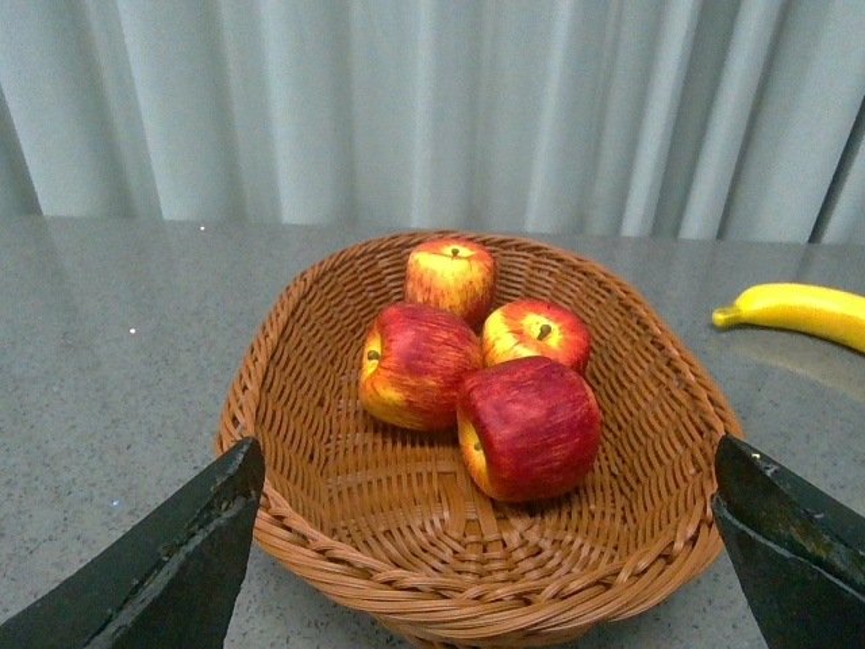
Does the end effector need a leftward or rightward shift to align with the apple basket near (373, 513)? Left
How far is it, along the gripper's heading, from the fingertips to the apple basket? 106 mm
vertical offset, wrist-cam image, gripper line to the apple basket 138 mm down
